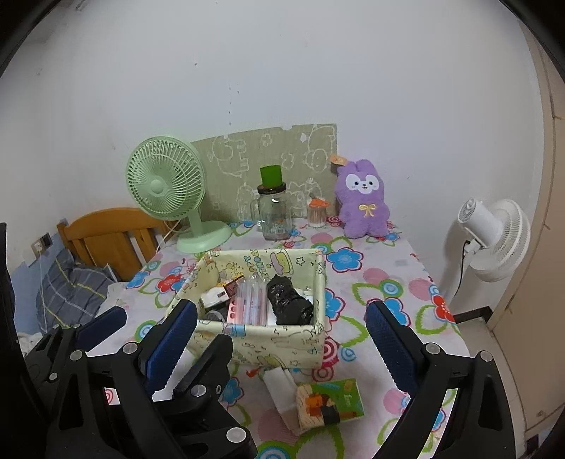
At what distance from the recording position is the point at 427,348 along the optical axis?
6.3 centimetres

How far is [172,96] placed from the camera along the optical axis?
0.508 m

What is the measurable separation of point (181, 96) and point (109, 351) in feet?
2.280

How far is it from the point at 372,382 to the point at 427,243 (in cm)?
65.5

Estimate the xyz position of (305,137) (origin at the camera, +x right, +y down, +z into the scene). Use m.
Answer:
(0.070, -0.294, 0.562)

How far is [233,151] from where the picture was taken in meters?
0.599

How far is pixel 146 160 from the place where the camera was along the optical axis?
0.392 m

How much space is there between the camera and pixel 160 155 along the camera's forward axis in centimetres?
38.8

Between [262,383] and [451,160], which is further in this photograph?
[451,160]

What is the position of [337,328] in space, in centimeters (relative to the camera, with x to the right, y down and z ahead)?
(8.7, 13.2, 30.9)

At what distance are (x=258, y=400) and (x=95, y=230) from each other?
3.430 ft

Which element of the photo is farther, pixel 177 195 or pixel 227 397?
pixel 177 195

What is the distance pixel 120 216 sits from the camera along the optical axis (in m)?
0.705

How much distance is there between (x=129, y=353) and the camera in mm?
62

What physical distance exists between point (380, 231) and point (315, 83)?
1.435ft

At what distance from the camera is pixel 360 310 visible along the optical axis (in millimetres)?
331

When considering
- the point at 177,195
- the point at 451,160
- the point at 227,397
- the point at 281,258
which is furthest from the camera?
the point at 451,160

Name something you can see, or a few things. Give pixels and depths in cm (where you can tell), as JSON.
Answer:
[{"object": "black crumpled bag", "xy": [288, 303], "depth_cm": 28.7}, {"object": "green-yellow tissue pack", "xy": [330, 403], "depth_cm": 18.6}, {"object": "white tissue pack", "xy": [281, 383], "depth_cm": 22.9}, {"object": "yellow cartoon-print fabric basket", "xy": [283, 339], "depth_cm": 21.5}, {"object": "purple plush bunny", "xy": [364, 203], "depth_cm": 50.6}, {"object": "white standing fan", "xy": [491, 240]}]
